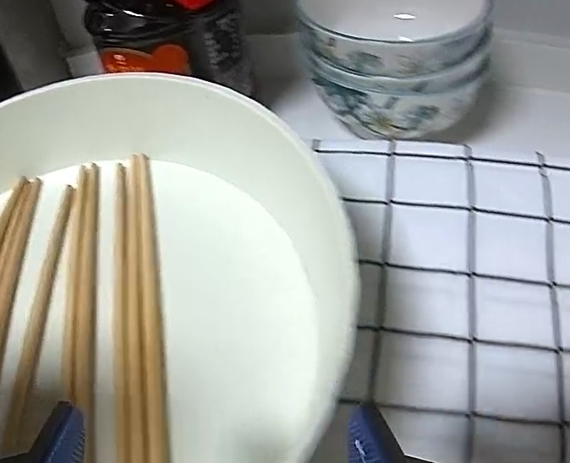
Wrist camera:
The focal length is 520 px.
what is distance of the surface at column 491, row 106 to the camera
Use millimeters. Roughly is fine.
=> 363 millimetres
What distance separates the surface at column 266, row 197 from the surface at column 309, row 6? Use millimeters. Roughly is fine.
=> 122 millimetres
Is the surface at column 266, row 197 more than 500 millimetres from where the picture was taken?
=> No
How far from the camera would you say the surface at column 146, row 36 is? Use millimeters. Roughly is fine.
=> 279 millimetres
From the camera, how far is the surface at column 545, row 131? Use millimeters. Roughly is fine.
=> 344 millimetres
need distance the surface at column 2, row 30 to the surface at column 545, row 131
Use millimeters. Roughly is fine.
=> 395 millimetres
